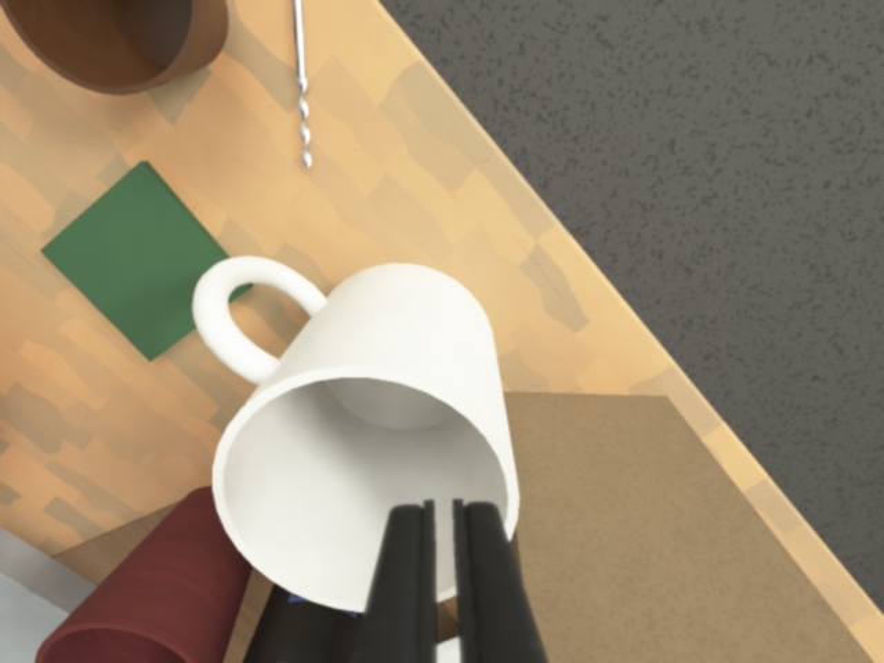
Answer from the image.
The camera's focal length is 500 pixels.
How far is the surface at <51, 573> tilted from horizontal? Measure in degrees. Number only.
90
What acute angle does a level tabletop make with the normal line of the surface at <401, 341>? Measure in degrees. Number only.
0
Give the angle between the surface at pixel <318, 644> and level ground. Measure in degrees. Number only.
90
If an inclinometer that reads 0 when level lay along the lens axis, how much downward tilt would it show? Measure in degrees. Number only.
68
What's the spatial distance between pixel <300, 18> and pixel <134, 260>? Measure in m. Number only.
0.127
